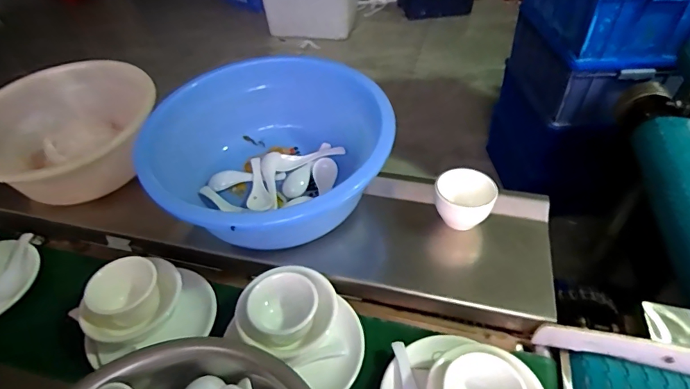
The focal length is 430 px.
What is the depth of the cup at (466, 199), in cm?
58.0
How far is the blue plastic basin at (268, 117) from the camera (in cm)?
60.0
